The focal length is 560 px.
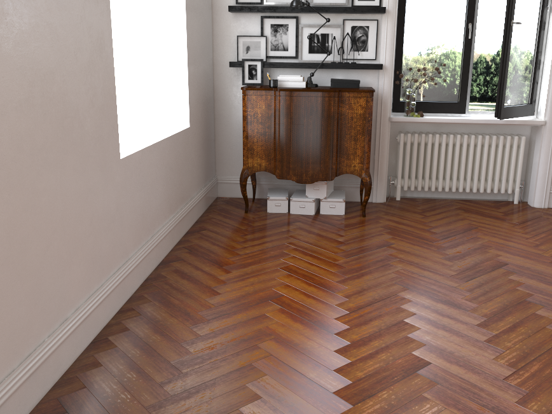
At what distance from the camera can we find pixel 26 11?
7.68ft

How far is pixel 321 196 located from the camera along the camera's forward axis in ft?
17.9

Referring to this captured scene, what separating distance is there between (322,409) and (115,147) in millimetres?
1884

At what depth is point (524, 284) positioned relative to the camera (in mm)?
3805

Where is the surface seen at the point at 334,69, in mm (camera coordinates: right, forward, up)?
(573, 5535, 1356)

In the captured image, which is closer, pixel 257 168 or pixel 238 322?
pixel 238 322

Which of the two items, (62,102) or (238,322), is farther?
(238,322)

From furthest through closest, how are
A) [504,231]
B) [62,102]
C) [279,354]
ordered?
[504,231]
[279,354]
[62,102]

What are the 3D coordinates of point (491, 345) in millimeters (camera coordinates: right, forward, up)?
(1156, 2988, -744)

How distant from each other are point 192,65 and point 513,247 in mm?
3140

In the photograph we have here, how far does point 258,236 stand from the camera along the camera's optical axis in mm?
4823

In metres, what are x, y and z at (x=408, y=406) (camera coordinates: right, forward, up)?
(0.58, 2.46, -0.88)

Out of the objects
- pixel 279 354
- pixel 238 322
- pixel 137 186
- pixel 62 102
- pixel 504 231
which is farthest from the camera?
pixel 504 231

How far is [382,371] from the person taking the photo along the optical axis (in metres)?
2.74

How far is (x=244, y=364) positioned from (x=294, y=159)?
2.77m

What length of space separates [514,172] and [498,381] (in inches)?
147

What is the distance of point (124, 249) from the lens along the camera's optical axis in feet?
11.5

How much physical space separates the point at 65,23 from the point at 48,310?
1.33 meters

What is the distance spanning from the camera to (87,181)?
2.96 m

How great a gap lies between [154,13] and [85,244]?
255cm

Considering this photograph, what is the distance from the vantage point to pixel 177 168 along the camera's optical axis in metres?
4.62

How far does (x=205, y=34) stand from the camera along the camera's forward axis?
5.45 meters

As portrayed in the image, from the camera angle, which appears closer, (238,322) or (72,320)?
(72,320)
